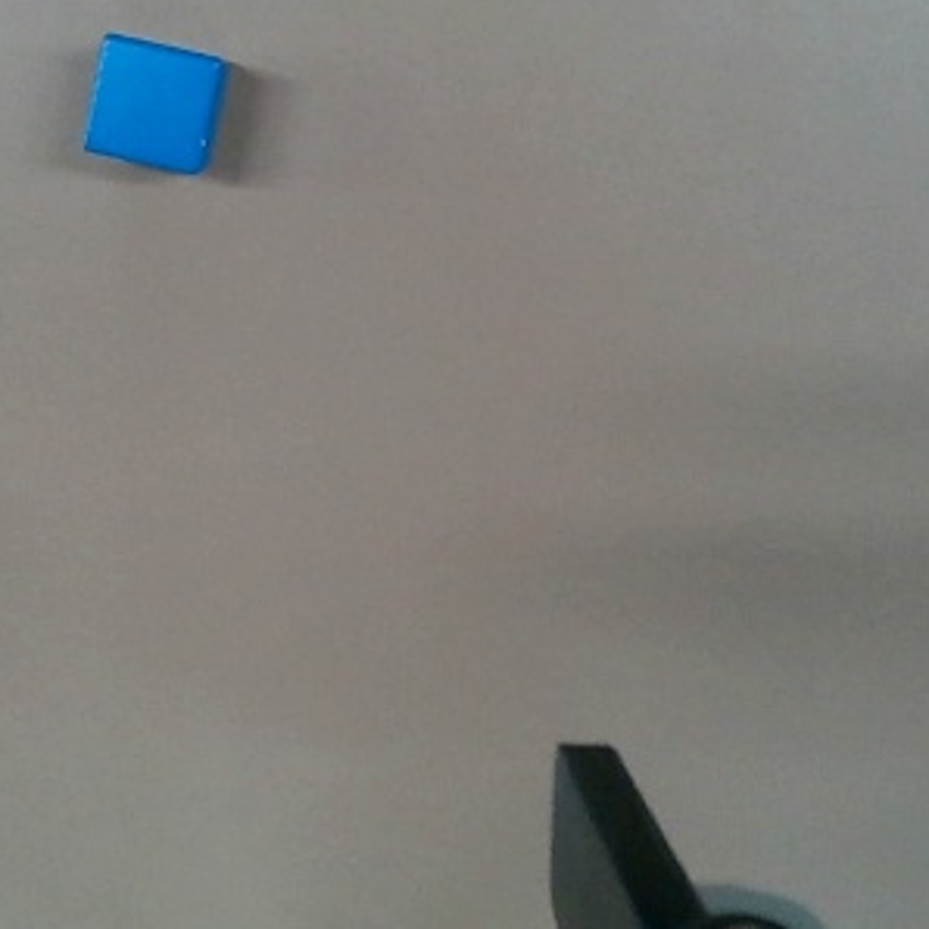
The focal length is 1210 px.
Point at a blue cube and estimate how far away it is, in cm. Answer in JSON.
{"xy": [154, 104], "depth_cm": 50.2}
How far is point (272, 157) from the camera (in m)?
0.552
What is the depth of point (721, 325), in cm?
55.6
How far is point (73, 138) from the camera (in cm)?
55.5
